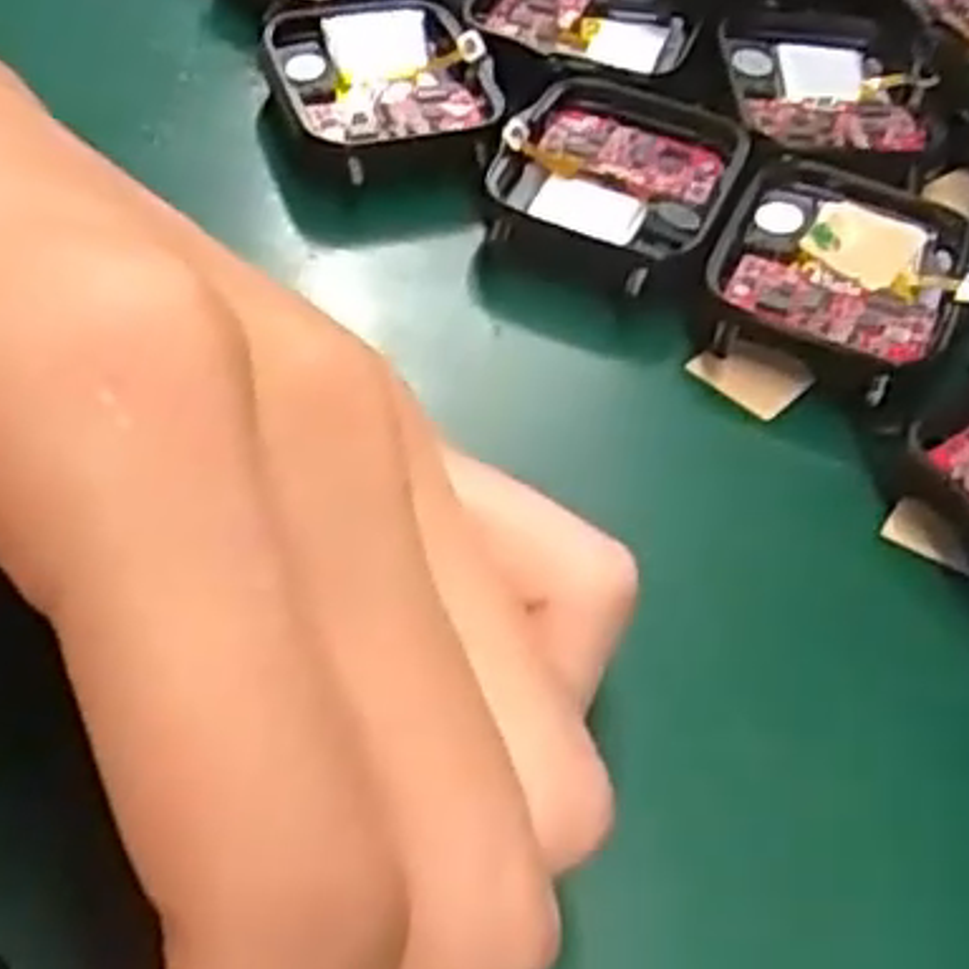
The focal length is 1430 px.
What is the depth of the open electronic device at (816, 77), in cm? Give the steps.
Endpoints: (726, 79), (932, 86)
Actual span ≈ 3.7 cm
Apparent span = √((932 − 726)² + (86 − 79)²) = 206 px
Distance from the camera = focal length × actual span / apparent span = 1430 × 3.7 / 206 = 25.7 cm
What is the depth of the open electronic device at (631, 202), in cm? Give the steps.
Endpoints: (491, 157), (718, 225)
Actual span ≈ 3.9 cm
Apparent span = √((718 − 491)² + (225 − 157)²) = 237 px
Distance from the camera = focal length × actual span / apparent span = 1430 × 3.9 / 237 = 23.5 cm
